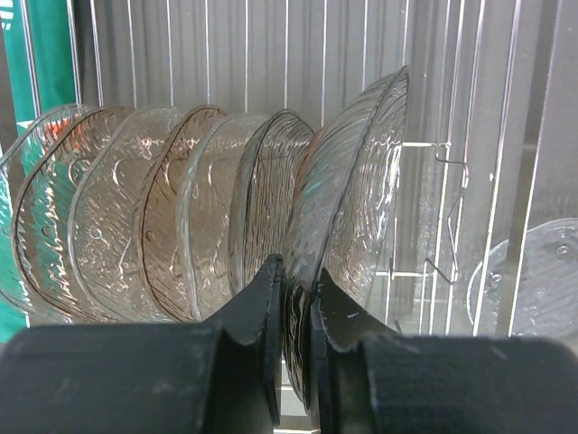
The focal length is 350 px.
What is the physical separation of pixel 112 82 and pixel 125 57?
24mm

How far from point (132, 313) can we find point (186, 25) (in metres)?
0.231

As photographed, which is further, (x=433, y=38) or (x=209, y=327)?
(x=433, y=38)

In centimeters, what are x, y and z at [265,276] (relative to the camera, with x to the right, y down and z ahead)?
(-0.9, 1.9, 11.6)

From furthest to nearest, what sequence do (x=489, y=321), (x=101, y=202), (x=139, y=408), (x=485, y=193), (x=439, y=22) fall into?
(x=489, y=321)
(x=485, y=193)
(x=439, y=22)
(x=101, y=202)
(x=139, y=408)

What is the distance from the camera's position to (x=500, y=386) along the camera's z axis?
0.099 feet

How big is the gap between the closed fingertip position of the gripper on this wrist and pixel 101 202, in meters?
0.134

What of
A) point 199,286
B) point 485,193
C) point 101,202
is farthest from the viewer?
point 485,193

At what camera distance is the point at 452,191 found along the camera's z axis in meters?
0.310

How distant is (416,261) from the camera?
324mm

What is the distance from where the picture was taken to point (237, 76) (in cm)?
29.7

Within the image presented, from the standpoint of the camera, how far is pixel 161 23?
0.291 m

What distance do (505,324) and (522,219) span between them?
0.334ft

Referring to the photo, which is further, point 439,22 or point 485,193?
point 485,193

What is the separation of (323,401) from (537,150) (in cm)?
32.4

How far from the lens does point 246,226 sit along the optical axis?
7.09 inches

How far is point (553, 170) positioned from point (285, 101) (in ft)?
0.786

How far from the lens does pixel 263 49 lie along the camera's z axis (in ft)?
0.960

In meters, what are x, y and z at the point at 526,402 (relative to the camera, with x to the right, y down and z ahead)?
(0.020, 0.016, 0.030)

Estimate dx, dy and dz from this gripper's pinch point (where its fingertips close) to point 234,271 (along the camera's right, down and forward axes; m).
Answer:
(-0.031, 0.009, 0.032)

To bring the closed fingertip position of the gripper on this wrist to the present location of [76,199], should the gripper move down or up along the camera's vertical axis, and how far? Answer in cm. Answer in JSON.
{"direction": "up", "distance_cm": 2.9}

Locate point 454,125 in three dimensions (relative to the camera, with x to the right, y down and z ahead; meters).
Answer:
(0.137, -0.079, 0.299)

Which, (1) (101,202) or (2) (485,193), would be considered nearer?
(1) (101,202)

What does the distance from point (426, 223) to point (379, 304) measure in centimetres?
8.7

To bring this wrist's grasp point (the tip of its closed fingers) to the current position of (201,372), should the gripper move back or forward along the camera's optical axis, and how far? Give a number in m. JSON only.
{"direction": "back", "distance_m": 0.114}

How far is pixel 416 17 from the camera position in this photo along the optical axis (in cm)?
28.4

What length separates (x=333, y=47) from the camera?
0.290 m
